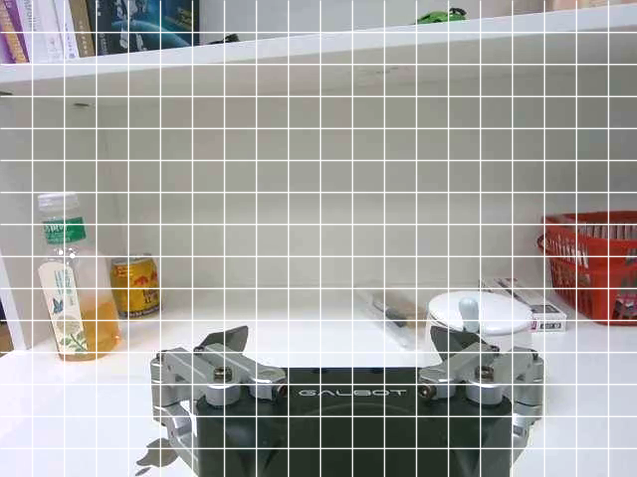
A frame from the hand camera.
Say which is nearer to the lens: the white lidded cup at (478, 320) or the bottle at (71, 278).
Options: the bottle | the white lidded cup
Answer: the white lidded cup
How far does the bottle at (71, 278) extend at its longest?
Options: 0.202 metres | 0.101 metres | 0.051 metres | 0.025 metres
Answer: 0.202 metres
